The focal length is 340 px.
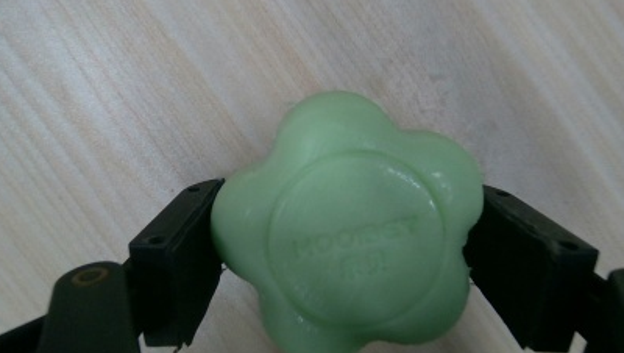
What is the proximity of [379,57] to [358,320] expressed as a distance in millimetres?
77

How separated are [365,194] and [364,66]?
0.056 meters

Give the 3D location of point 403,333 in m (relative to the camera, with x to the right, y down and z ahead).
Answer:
(0.018, 0.031, 0.067)

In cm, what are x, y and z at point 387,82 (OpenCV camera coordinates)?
(2.4, -2.9, 10.6)

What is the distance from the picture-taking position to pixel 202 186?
0.094 meters

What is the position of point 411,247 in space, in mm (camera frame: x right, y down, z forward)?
(19, 14, 66)

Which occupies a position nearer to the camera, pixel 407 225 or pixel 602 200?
pixel 407 225

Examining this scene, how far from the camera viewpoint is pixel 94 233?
10.6 centimetres

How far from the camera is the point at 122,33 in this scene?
0.101m

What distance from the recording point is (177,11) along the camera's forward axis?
0.331ft

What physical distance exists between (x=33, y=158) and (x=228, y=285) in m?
0.072

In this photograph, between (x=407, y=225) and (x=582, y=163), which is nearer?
(x=407, y=225)

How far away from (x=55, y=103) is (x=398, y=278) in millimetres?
110

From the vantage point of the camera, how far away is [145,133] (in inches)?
4.09

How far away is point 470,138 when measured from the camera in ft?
0.357

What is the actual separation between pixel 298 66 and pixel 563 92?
0.280 ft

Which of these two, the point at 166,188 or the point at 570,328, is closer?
the point at 570,328

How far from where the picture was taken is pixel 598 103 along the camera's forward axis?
0.110 m

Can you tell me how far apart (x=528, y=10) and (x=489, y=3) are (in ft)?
0.042

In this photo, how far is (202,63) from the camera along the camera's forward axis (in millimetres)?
103

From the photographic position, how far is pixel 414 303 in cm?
6.7
